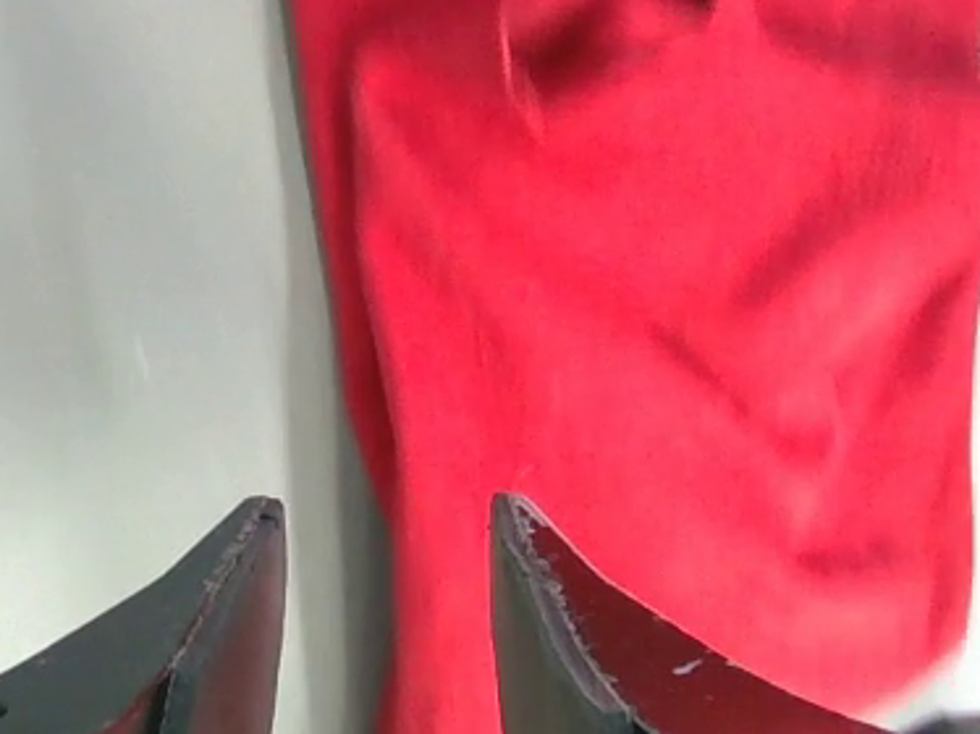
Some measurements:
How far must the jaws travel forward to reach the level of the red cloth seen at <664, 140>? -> Approximately 107mm.
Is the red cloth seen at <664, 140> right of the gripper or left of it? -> Easy: right.
